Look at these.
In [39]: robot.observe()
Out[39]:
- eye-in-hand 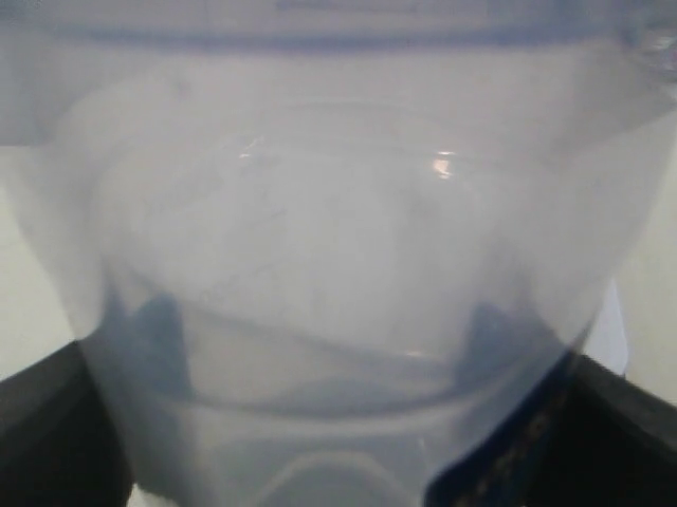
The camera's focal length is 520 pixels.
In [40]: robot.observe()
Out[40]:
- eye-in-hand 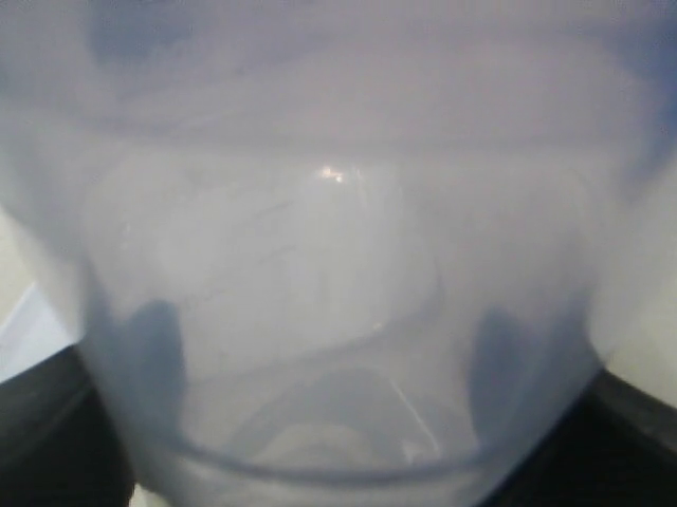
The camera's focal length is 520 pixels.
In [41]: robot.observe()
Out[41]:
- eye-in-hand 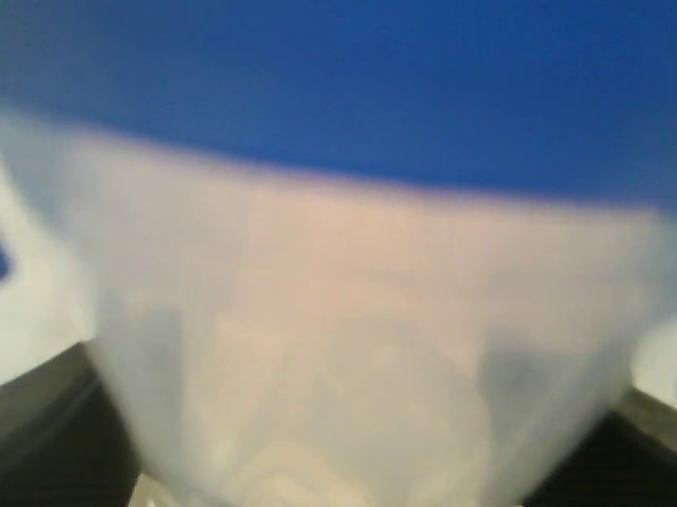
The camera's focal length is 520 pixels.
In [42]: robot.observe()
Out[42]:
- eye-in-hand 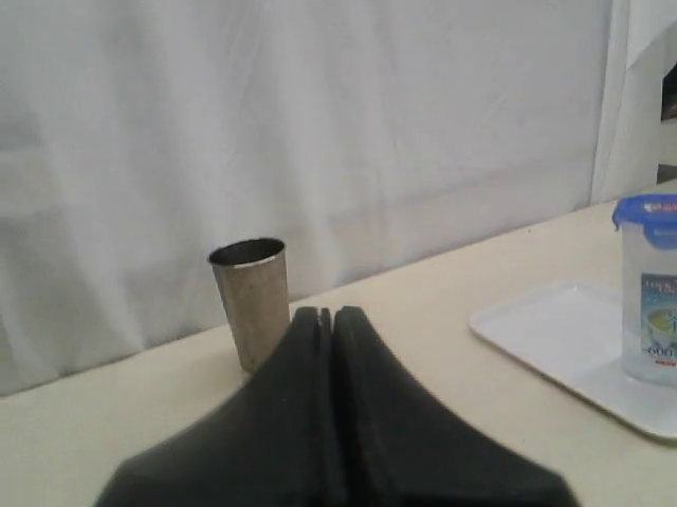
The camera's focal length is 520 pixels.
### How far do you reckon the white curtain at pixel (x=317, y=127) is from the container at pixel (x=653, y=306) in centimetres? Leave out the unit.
46.1

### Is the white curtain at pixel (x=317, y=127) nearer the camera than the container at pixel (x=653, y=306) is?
No

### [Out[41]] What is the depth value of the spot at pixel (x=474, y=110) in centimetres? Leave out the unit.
27.1

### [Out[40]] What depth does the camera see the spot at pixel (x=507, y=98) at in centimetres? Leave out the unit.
29.8

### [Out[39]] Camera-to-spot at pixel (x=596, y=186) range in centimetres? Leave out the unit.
29.6

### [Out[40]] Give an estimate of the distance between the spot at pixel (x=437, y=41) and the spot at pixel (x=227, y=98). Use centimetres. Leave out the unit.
12.6

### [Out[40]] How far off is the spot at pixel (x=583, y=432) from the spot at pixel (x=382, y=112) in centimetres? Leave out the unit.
23.4

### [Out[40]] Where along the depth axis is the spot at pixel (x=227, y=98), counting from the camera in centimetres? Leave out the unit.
29.5

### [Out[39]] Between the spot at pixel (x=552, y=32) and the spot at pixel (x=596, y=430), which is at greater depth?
spot at pixel (x=552, y=32)

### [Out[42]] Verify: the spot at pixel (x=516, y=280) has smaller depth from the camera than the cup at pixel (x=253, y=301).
No

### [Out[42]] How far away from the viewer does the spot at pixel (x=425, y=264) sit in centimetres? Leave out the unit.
85.2

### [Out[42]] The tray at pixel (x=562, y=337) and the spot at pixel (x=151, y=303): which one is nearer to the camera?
tray at pixel (x=562, y=337)

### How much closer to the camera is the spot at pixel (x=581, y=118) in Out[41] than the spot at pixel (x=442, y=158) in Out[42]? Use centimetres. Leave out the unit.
58.5

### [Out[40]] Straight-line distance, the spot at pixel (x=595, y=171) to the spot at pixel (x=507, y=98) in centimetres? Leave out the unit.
6.2

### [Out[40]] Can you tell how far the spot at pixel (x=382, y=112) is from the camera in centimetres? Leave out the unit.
29.3

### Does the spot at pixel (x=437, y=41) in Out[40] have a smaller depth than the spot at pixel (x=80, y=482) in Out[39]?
No

